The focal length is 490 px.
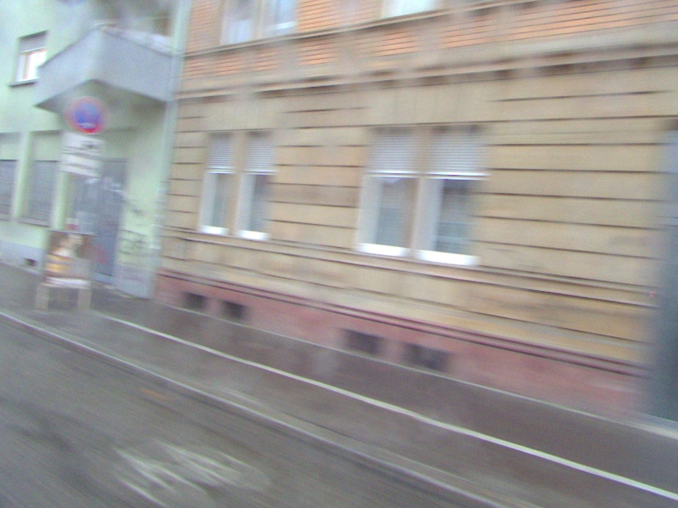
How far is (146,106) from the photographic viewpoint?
36.3ft

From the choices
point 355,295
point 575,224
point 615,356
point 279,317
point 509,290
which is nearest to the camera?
point 615,356

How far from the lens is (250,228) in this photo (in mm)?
9800

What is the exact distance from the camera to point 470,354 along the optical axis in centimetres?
634

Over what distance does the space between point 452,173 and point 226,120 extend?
4.78 m

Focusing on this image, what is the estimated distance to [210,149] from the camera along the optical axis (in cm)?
999

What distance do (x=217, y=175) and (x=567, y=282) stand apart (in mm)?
7187

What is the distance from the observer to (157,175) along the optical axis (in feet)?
35.1

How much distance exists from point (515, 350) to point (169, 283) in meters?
6.95

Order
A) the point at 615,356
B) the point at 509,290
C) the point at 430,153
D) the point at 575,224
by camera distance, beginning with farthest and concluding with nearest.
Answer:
the point at 430,153 → the point at 509,290 → the point at 575,224 → the point at 615,356

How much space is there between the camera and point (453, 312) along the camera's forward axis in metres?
6.58

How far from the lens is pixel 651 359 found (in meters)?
5.33

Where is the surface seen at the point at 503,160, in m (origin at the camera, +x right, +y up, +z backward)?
(2.17, 1.19, -6.30)

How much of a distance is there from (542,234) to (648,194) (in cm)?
123

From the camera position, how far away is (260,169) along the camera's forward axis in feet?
30.2

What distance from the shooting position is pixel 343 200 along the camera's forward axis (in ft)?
25.5

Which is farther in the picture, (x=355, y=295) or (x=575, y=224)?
(x=355, y=295)

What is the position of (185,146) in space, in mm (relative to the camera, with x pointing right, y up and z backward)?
(-3037, 2054, -10095)

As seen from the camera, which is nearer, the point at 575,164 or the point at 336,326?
the point at 575,164

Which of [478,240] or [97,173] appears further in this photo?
[97,173]

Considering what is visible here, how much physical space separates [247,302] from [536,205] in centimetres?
516

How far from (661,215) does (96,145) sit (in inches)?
342

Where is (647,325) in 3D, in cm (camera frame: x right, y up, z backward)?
(357, -79, -537)
